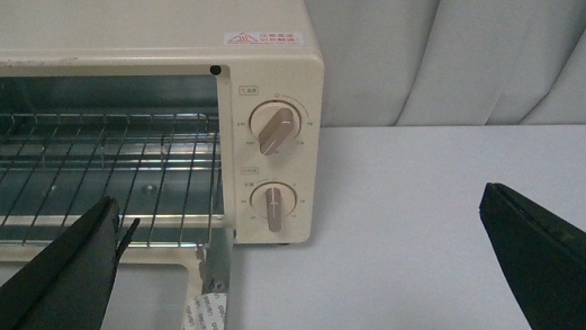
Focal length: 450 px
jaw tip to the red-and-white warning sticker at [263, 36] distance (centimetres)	22.7
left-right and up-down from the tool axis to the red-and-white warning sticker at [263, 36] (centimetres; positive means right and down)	0.4, 5.1
